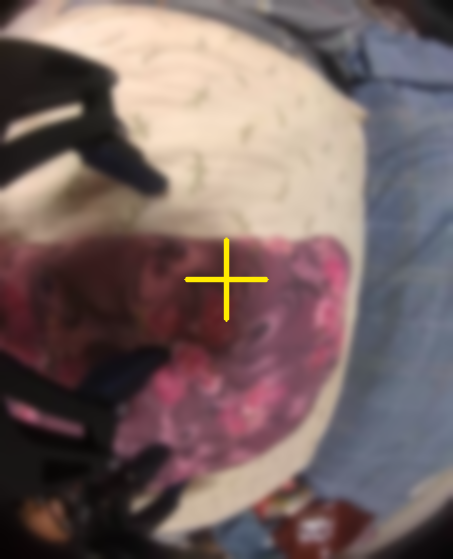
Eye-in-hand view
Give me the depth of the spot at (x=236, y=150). 5.1 inches.
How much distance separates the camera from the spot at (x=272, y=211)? 6.1 inches.
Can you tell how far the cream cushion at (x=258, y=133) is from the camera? 5.3 inches.
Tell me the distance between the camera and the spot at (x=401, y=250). 8.4 inches.
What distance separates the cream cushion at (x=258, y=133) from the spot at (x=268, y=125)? 0.6 inches.
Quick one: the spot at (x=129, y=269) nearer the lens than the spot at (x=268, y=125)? Yes.
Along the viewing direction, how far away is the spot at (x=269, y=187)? 5.9 inches.
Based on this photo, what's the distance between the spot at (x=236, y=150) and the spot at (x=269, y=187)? 1.5 inches.
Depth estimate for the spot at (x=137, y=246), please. 3.5 inches.
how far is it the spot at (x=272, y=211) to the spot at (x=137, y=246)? 4.2 inches.
